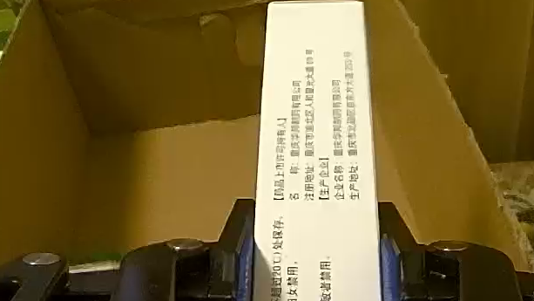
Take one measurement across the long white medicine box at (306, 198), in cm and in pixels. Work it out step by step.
True size ~ 2.4 cm
Edge pixels: (254, 198), (377, 198)
Size in pixels = 377 - 254 = 123 px
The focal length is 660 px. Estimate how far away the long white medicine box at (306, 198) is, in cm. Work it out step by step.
Depth = focal length * true size / size in pixels = 660 * 2.4 / 123 = 12.9 cm
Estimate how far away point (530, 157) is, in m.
0.973
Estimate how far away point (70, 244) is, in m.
0.367
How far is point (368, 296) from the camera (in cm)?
11.3
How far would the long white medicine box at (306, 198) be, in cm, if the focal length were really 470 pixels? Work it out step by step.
Depth = focal length * true size / size in pixels = 470 * 2.4 / 123 = 9.2 cm
